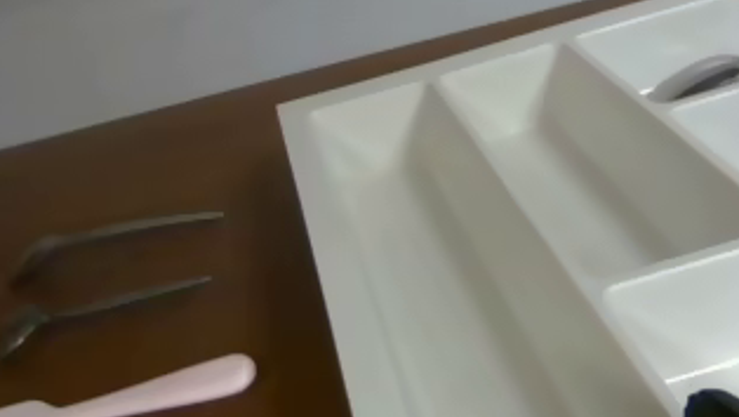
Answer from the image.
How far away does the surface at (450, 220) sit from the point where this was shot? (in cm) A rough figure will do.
Roughly 41 cm.
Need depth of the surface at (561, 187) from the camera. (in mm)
413 mm, roughly.
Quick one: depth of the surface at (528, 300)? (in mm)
The depth is 326 mm.
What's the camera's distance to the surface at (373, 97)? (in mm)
Somewhere near 441 mm.
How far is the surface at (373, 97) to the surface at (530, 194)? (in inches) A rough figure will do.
My estimate is 4 in.
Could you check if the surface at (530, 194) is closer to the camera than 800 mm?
Yes.
